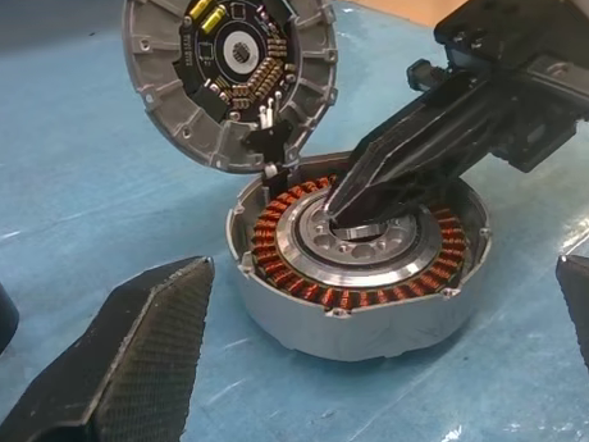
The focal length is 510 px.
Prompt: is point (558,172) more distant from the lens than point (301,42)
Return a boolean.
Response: true

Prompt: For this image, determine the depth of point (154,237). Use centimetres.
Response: roughly 22.9 centimeters

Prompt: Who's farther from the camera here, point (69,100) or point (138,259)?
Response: point (69,100)

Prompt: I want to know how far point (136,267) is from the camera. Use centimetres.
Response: roughly 21.4 centimeters

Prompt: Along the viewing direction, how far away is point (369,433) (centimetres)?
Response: roughly 14.9 centimeters

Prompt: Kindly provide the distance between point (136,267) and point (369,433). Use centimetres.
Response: roughly 11.8 centimeters

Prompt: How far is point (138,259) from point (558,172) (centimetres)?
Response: roughly 21.5 centimeters

